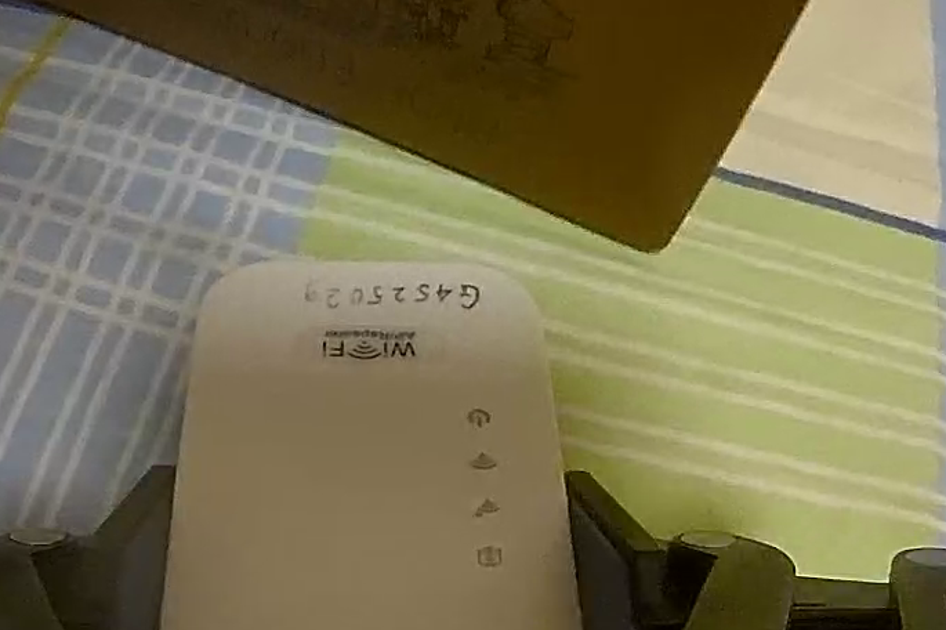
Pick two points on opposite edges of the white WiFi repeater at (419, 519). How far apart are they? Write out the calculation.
Actual span: about 5.0 cm
Opposite edges: (172, 513), (568, 523)
Span in pixels = sqrt((568 - 172)^2 + (523 - 513)^2) = 396 px
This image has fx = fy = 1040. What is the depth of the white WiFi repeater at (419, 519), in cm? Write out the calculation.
Distance = focal length * actual span / span in pixels = 1040 * 5.0 / 396 = 13.1 cm
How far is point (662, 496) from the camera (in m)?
0.191
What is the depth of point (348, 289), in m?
0.153
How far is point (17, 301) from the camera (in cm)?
20.4
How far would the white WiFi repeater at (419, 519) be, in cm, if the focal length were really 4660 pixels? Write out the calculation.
Distance = focal length * actual span / span in pixels = 4660 * 5.0 / 396 = 58.8 cm
